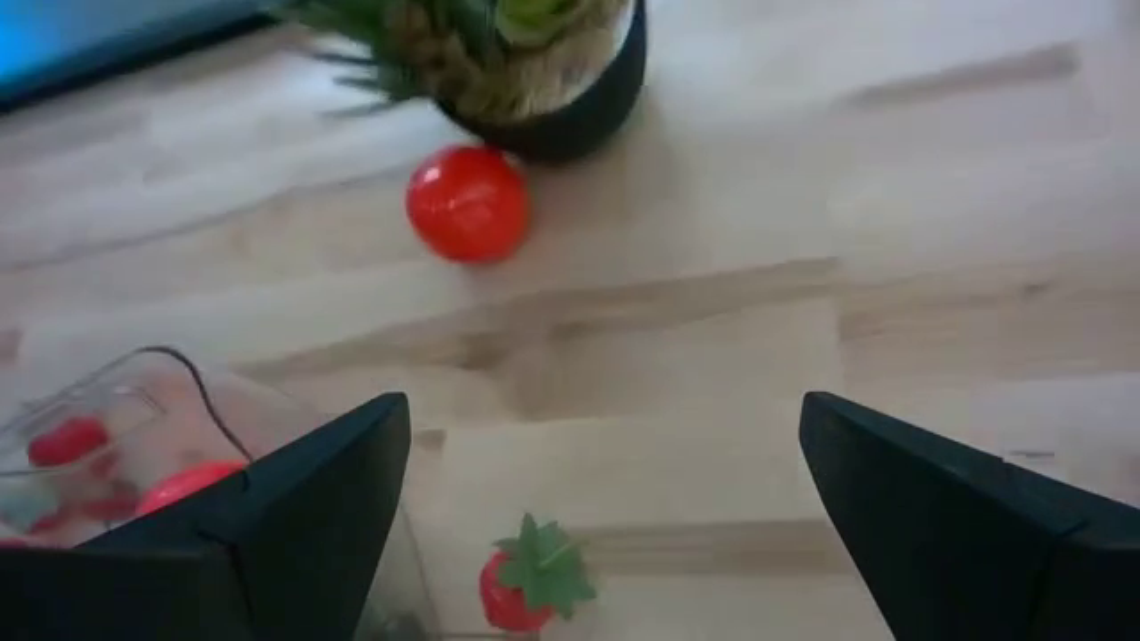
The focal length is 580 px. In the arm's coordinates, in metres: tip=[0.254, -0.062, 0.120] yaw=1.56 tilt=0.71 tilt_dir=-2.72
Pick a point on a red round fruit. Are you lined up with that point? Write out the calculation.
Red round fruit: pixel (61, 446)
Spot straight below the gripper: (709, 452)
Offset right in the image: about -0.338 m
Offset up in the image: about 0.004 m
Image right, in the arm's axes = (cos(yaw), sin(yaw)) = (cos(1.56), sin(1.56)) = (0.011, 1.000)
Image up, in the arm's axes = (-sin(yaw), cos(yaw)) = (-1.000, 0.011)
Move = offset right * image right + offset up * image up = -0.338 * (0.011, 1.000) + 0.004 * (-1.000, 0.011) = (-0.008, -0.338) m
Target = tip + move = (0.254, -0.062) + (-0.008, -0.338) = (0.246, -0.400) m
Distance to move = sqrt((-0.008)^2 + (-0.338)^2) = 0.338 m
Lined up (within 0.02 m)? 0.338 >= 0.02, so no
